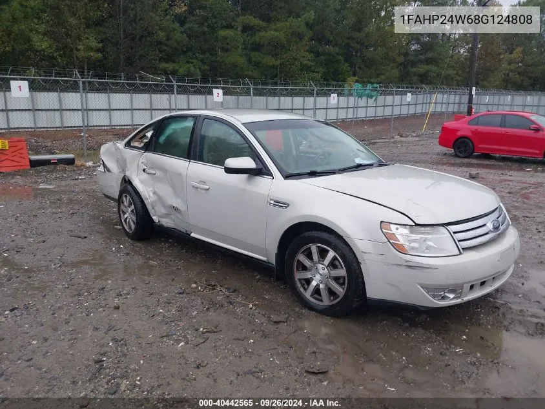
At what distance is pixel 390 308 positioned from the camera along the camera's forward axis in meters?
4.09

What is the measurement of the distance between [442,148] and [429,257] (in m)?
15.3

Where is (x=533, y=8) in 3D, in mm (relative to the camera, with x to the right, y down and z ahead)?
(35983, -26954, 64975)

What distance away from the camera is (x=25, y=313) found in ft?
13.3

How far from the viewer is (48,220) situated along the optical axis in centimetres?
685

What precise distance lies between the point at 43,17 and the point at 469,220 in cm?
3416

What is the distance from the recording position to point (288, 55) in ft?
136

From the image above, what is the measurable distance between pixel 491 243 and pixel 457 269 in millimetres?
572

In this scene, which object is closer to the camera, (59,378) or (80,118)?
(59,378)

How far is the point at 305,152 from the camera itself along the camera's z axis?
4.58 metres

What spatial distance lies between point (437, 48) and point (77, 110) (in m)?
46.8

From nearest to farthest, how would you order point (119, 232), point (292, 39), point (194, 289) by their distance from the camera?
1. point (194, 289)
2. point (119, 232)
3. point (292, 39)

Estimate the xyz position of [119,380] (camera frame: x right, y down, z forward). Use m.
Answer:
(-1.01, 1.16, 3.11)

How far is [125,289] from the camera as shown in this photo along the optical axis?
4524mm

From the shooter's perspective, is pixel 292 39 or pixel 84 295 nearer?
pixel 84 295

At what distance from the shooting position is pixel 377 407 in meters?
2.87

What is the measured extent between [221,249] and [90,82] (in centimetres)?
2271

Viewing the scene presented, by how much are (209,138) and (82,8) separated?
31112 mm

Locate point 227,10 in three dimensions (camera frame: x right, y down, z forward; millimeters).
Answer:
(-3614, -15602, 38002)

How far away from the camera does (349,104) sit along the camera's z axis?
32684 mm

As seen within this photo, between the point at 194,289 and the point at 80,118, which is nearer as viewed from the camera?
the point at 194,289

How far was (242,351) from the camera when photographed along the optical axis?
3463 mm

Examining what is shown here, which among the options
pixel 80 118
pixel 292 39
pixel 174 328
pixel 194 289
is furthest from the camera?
pixel 292 39
